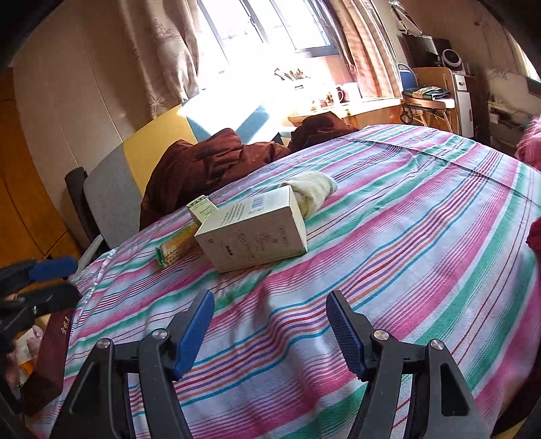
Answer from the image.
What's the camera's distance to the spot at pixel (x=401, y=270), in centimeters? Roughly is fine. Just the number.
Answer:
13
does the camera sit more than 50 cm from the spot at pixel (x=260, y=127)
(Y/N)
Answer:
Y
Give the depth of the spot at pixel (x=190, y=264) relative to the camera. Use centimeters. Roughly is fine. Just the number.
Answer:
25
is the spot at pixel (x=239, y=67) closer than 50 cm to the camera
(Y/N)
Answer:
N
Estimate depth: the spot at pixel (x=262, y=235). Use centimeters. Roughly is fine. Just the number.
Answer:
18
